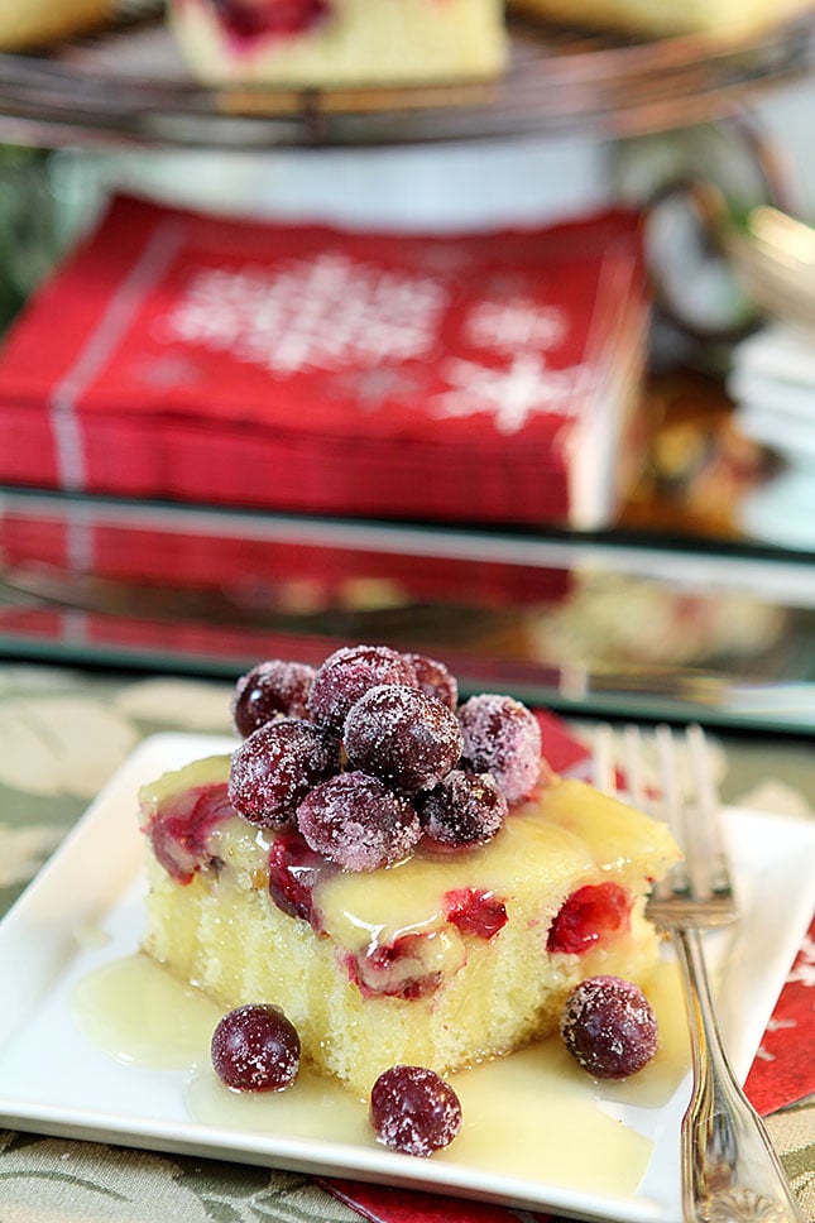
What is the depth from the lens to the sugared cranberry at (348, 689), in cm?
53.1
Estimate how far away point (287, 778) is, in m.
0.516
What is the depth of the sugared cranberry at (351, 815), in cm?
50.5
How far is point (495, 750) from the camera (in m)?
0.532
